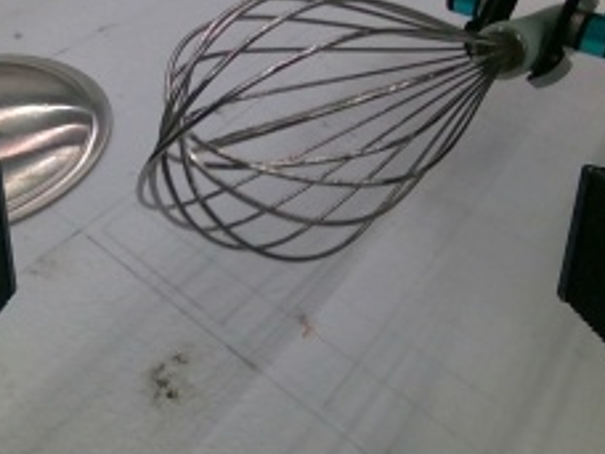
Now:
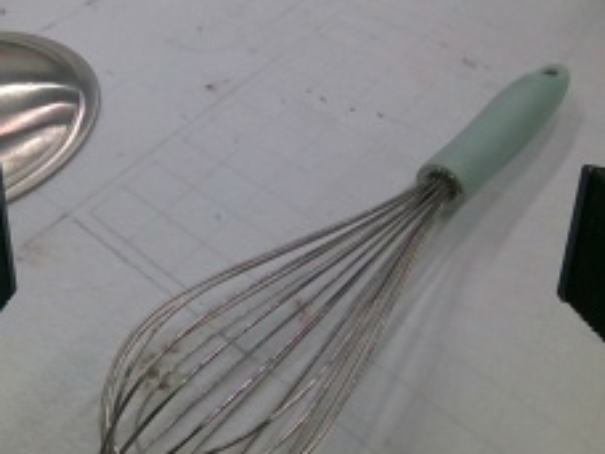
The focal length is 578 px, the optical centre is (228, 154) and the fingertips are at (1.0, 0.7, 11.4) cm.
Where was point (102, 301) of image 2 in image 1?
[113, 314]
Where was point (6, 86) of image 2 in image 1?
[22, 107]
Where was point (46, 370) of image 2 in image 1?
[60, 379]
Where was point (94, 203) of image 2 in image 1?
[106, 219]
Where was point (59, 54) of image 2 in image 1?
[73, 78]
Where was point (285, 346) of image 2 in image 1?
[291, 360]
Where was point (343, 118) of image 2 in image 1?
[345, 142]
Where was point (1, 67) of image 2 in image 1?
[17, 89]
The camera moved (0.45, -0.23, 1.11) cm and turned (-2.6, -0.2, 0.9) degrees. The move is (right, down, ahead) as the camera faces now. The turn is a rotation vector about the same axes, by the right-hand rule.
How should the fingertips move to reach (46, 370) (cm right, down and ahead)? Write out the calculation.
Match in image 1: (60, 379)
Lens distortion: small
Without the rotation = (60, 379) rotated by (2.6, 0.2, -0.9) degrees = (68, 352)
Disparity in x = 68 - 46 = 22 px
Pixels from centre = 68 - 228 = -160 px
Depth = (focal length × move right - pixels from centre × move ahead) / disparity = (578 × 0.45 - (-160) × 1.11) / 22 = (260.1 - (-177.6)) / 22 = 437.7 / 22 = 19.9 cm
Right of the camera = (x - centre x) × depth / focal length = (46 - 228) × 19.9 / 578 = -6.3 cm
Down from the camera = (y - centre y) × depth / focal length = (370 - 154) × 19.9 / 578 = 7.4 cm
Offset = (right, down, depth) - fingertips = (-6.3, 7.4, 19.9) - (1.0, 0.7, 11.4) = (-7.3, 6.7, 8.5) cm
Between the fingers? no
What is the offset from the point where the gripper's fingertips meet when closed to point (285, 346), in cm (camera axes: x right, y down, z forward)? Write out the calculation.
Match in image 1: (291, 360)
Lens distortion: small
Without the rotation = (291, 360) rotated by (2.6, 0.2, -0.9) degrees = (295, 330)
Disparity in y = 330 - 346 = -16 px
Pixels from centre = 330 - 154 = 176 px
Depth = (focal length × move down - pixels from centre × move ahead) / disparity = (578 × (-0.23) - 176 × 1.11) / (-16) = (-132.94 - 195.36) / (-16) = -328.3 / (-16) = 20.5 cm
Right of the camera = (x - centre x) × depth / focal length = (285 - 228) × 20.5 / 578 = 2.0 cm
Down from the camera = (y - centre y) × depth / focal length = (346 - 154) × 20.5 / 578 = 6.8 cm
Offset = (right, down, depth) - fingertips = (2.0, 6.8, 20.5) - (1.0, 0.7, 11.4) = (1.0, 6.1, 9.1) cm
Between the fingers? no
